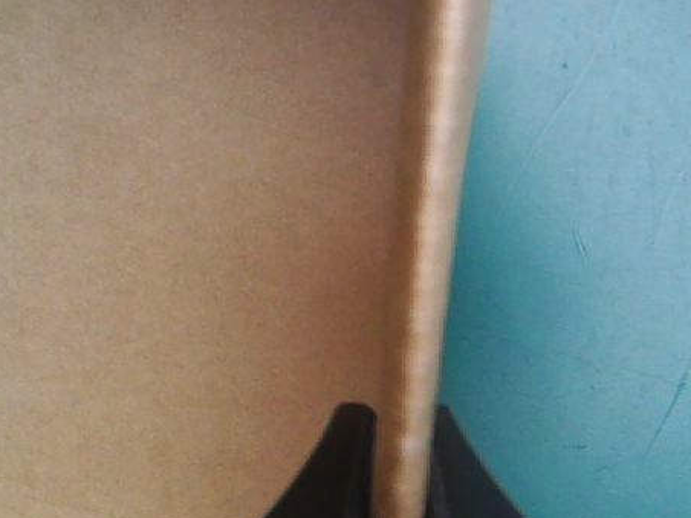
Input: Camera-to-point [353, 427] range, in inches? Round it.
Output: 4 inches
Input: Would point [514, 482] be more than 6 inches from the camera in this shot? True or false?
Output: True
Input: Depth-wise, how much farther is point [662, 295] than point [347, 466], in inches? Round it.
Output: 5 inches
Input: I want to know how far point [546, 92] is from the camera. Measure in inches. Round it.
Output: 9 inches
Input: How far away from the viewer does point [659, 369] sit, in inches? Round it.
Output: 9 inches
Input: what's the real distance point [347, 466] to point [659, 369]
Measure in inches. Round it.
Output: 7 inches
